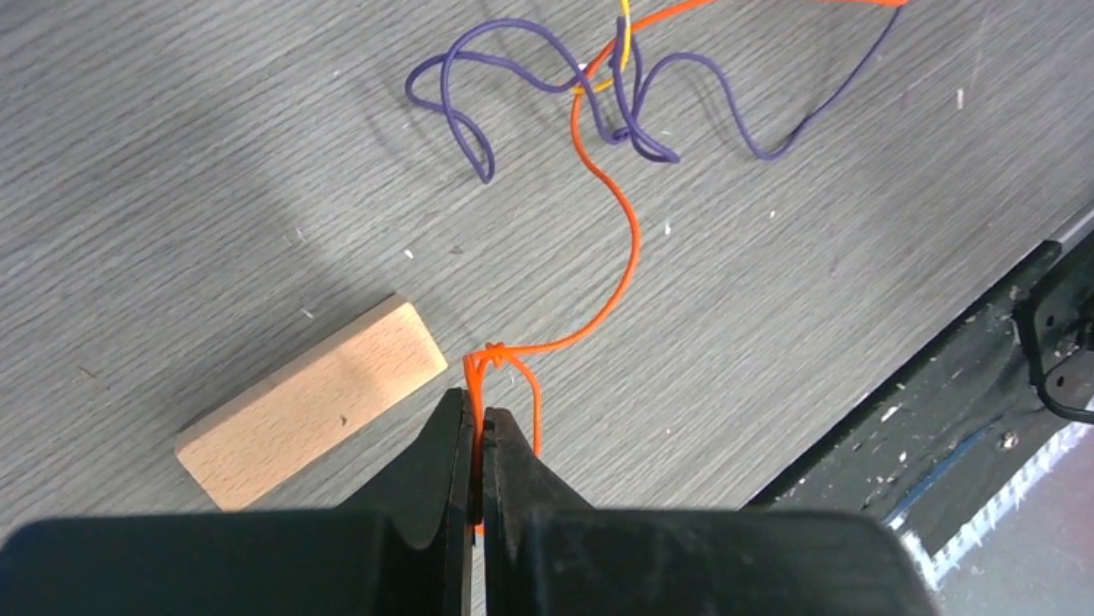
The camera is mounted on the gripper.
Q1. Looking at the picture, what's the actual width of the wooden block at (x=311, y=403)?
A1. 2.7 cm

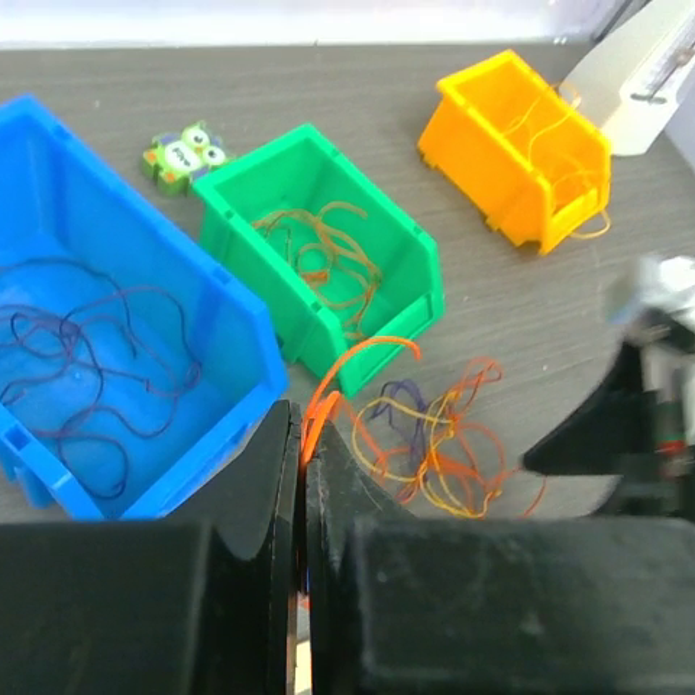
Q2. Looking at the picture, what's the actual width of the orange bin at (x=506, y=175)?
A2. 13.3 cm

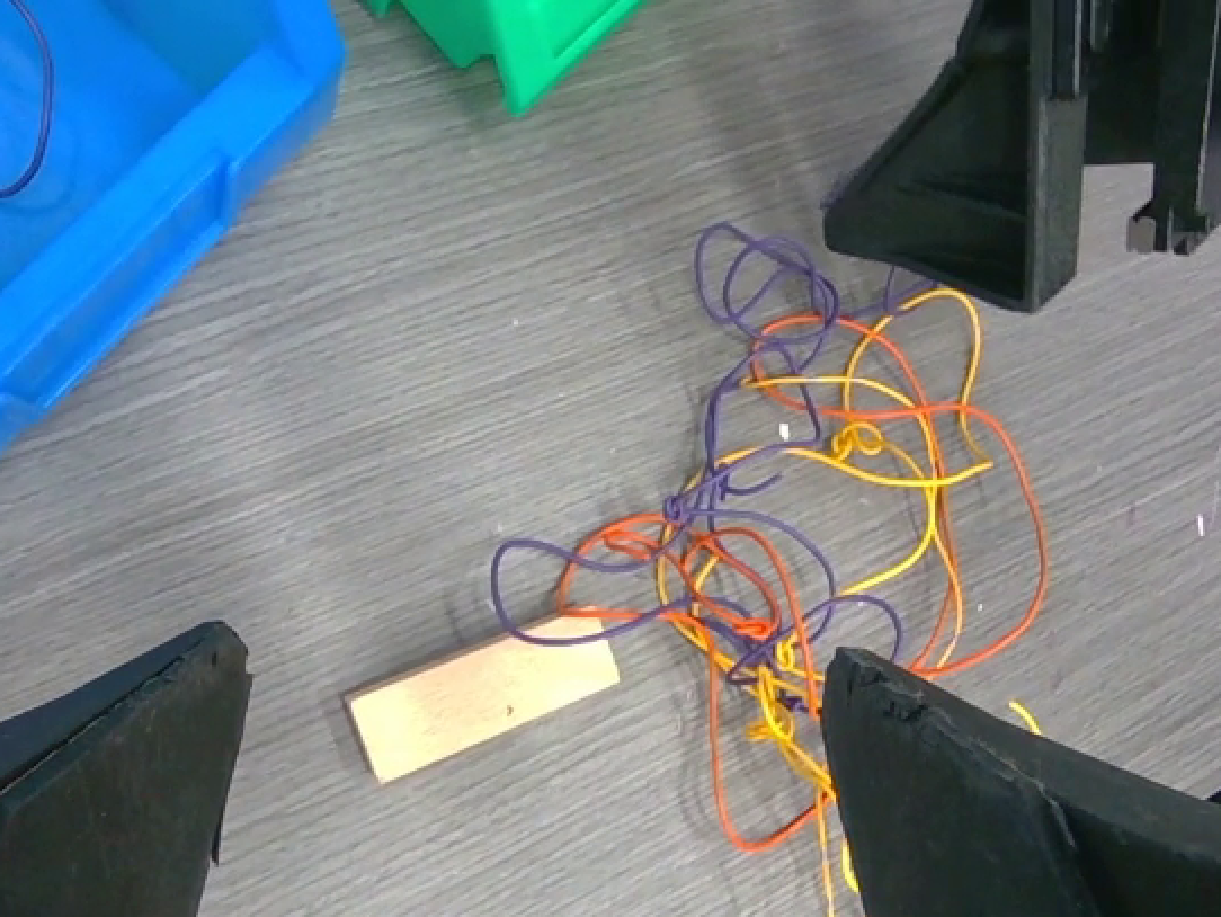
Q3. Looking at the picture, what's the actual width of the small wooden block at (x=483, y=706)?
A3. 2.6 cm

